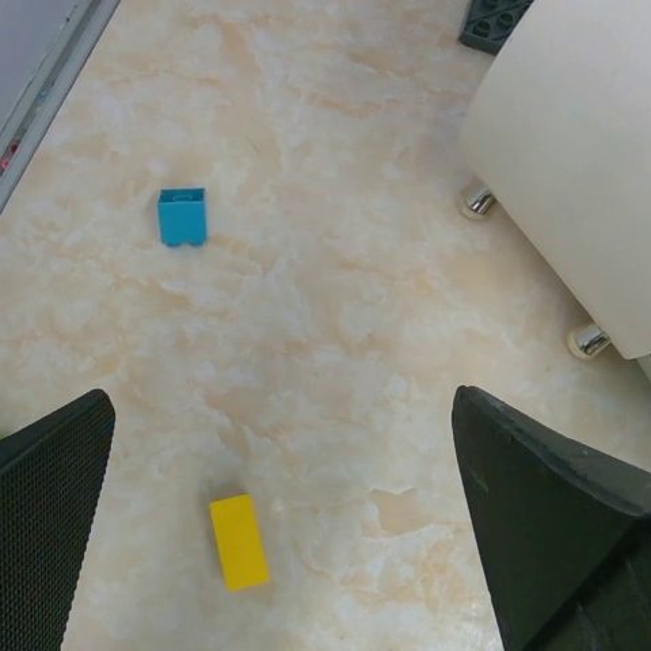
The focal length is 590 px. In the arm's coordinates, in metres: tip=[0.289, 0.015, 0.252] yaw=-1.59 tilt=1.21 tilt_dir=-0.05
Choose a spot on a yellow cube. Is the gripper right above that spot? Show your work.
Yellow cube: at (231, 511)
Where the gripper would land: (253, 479)
Gap right in the picture ~ -0.014 m
Gap up in the picture ~ -0.020 m
Picture right, in the arm's axes = (cos(yaw), sin(yaw)) = (cos(-1.59), sin(-1.59)) = (-0.019, -1.000)
Picture up, in the arm's axes = (-sin(yaw), cos(yaw)) = (1.000, -0.019)
Move = gap right * picture right + gap up * picture up = -0.014 * (-0.019, -1.000) + (-0.020) * (1.000, -0.019) = (-0.020, 0.014) m
Target = tip + move = (0.289, 0.015) + (-0.020, 0.014) = (0.269, 0.029) m
Length of the move = sqrt((-0.020)**2 + 0.014**2) = 0.024 m
Lined up (within 0.02 m)? 0.024 >= 0.02, so no
